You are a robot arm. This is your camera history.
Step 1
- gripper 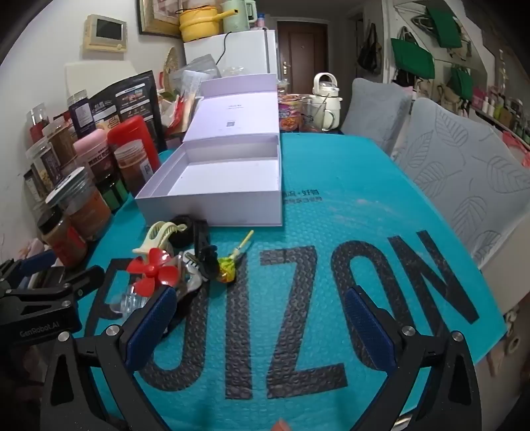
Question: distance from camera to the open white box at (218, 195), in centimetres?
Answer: 25.8

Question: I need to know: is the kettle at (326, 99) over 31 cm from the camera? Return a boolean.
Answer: True

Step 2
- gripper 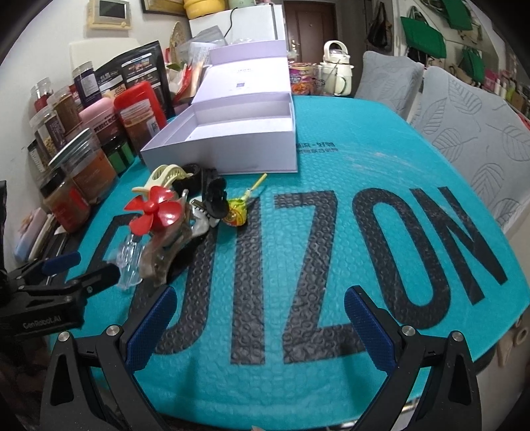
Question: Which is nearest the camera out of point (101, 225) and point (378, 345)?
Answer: point (378, 345)

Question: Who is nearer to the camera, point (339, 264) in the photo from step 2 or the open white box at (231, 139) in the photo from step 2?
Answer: point (339, 264) in the photo from step 2

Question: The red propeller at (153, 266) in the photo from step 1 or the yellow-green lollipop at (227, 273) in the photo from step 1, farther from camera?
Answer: yellow-green lollipop

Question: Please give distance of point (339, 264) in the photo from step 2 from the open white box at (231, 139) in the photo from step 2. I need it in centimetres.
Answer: 18.3

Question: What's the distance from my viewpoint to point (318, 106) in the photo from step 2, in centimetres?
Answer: 40.9

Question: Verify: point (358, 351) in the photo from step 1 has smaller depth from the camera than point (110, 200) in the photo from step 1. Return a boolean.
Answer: True

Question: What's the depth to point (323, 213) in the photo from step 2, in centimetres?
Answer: 20.5

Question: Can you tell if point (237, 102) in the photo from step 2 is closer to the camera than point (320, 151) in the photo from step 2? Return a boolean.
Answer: False

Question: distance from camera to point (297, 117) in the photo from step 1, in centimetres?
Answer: 56.2

